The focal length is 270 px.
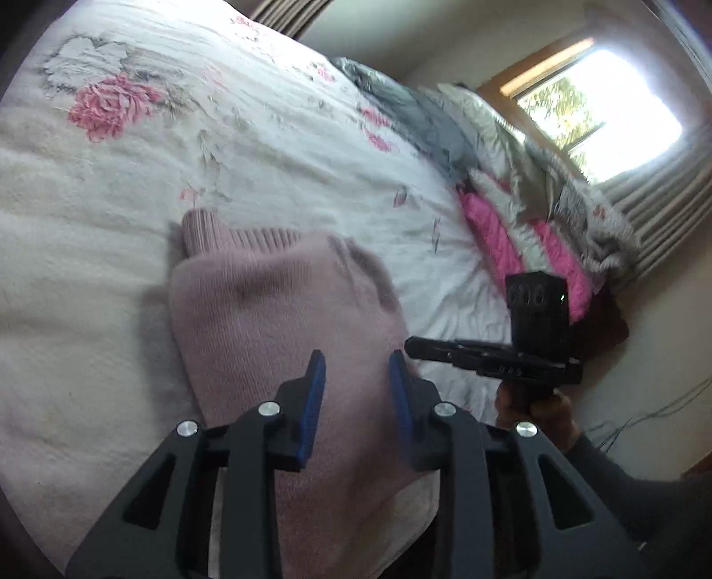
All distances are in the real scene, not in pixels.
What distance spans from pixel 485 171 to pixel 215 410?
1.153 meters

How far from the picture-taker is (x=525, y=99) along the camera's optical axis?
4.027 ft

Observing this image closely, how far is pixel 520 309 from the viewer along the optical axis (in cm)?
25.6

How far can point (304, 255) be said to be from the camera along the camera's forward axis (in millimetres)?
193

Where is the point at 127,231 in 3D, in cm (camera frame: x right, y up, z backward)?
(-15.9, 4.2, -13.6)

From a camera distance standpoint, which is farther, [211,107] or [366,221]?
[366,221]

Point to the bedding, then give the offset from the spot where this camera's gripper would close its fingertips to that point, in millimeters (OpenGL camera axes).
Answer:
[512, 178], offset (570, 454, -700)

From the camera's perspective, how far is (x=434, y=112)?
3.353ft

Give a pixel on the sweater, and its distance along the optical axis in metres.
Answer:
[285, 312], 0.162 metres

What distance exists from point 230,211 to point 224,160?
0.230 feet

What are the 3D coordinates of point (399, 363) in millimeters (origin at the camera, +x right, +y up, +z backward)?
(18, -30, -114)

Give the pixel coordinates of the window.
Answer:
(601, 112)

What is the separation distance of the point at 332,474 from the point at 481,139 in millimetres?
1236

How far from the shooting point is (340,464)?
0.154 metres

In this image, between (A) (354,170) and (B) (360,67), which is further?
(B) (360,67)

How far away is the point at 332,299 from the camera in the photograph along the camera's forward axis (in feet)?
0.675

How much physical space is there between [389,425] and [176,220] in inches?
9.40

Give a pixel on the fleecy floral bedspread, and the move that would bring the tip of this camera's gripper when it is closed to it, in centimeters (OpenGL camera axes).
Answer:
(134, 187), offset (-17.1, 11.5, -1.4)

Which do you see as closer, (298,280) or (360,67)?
(298,280)

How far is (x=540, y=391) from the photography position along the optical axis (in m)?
0.221

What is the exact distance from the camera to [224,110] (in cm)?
26.7
